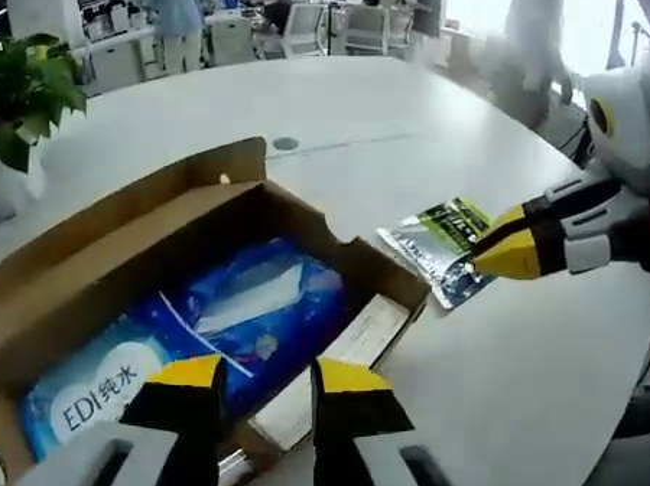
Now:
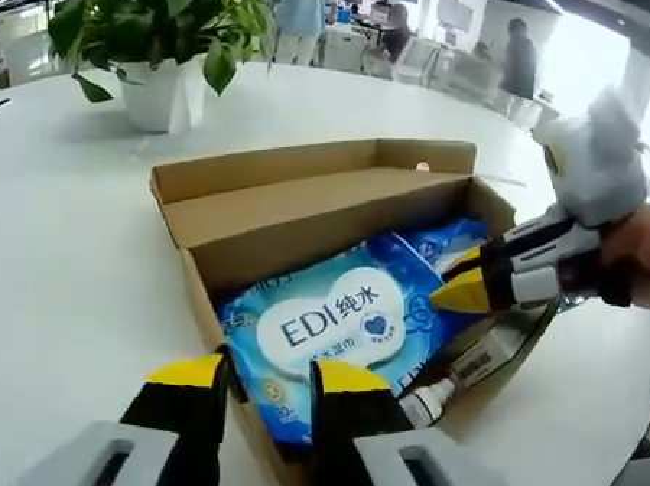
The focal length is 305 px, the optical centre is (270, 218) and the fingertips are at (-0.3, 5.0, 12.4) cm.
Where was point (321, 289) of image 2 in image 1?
[91, 372]
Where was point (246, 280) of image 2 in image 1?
[38, 371]
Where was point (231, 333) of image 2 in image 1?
[37, 421]
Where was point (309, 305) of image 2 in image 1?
[81, 390]
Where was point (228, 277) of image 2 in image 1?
[17, 376]
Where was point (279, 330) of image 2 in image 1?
[63, 417]
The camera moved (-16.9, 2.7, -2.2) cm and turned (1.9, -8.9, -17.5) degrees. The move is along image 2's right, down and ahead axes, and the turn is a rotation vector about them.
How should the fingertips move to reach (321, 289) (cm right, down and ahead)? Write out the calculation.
Match in image 1: (91, 372)
Lens distortion: too large to triangulate
Estimated depth: about 21.2 cm
Right of the camera: about 3.7 cm
Down from the camera: about 5.1 cm
Offset = (right, down, depth) - fingertips = (3.7, 5.1, 21.2) - (-0.3, 5.0, 12.4) = (4.0, 0.1, 8.8) cm
Between the fingers? no
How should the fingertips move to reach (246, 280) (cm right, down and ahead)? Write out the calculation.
Match in image 1: (38, 371)
Lens distortion: too large to triangulate
Estimated depth: about 20.5 cm
Right of the camera = (x - centre x) * depth / focal length = (246 - 270) * 20.5 / 305 = -1.6 cm
Down from the camera = (y - centre y) * depth / focal length = (280 - 218) * 20.5 / 305 = 4.2 cm
Offset = (right, down, depth) - fingertips = (-1.6, 4.2, 20.5) - (-0.3, 5.0, 12.4) = (-1.3, -0.8, 8.1) cm
Between the fingers? no
